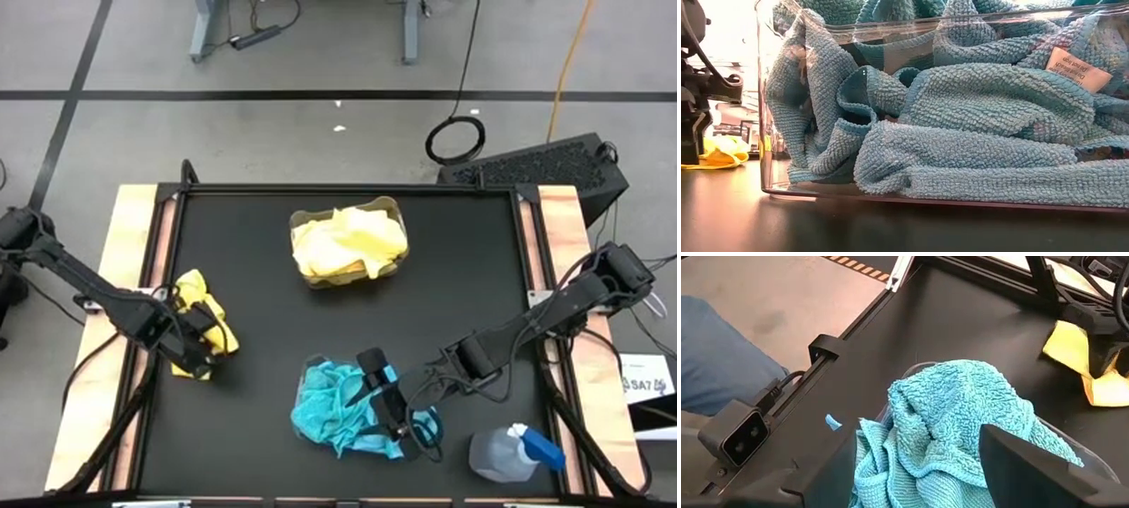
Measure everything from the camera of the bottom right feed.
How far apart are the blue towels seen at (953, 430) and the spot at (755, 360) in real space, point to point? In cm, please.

62.6 cm

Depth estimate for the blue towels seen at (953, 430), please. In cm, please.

17.7 cm

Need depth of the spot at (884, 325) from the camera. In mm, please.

414 mm

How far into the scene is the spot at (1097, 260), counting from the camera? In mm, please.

1432 mm

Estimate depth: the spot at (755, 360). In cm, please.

67.1 cm

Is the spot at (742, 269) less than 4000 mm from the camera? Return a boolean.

true

